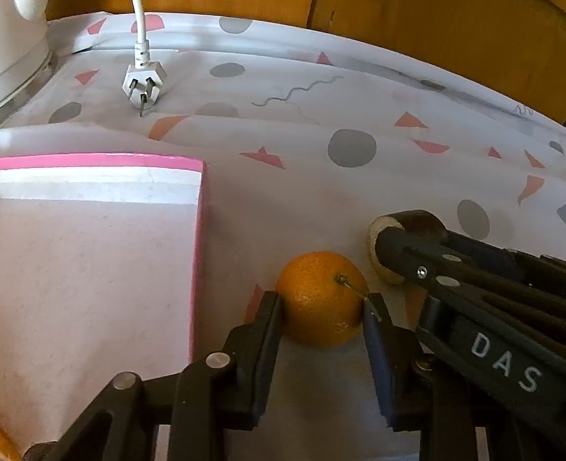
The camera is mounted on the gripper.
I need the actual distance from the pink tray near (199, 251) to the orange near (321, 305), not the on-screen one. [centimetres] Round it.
Around 5 centimetres.

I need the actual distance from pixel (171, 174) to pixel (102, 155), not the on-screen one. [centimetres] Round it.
Around 4 centimetres.

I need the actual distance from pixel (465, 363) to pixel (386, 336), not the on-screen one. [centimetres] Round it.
Around 3 centimetres.

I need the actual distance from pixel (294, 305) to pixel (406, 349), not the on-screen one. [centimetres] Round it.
Around 5 centimetres.

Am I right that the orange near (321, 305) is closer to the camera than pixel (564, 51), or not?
yes

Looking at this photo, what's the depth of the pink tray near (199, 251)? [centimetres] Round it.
Maybe 12 centimetres.

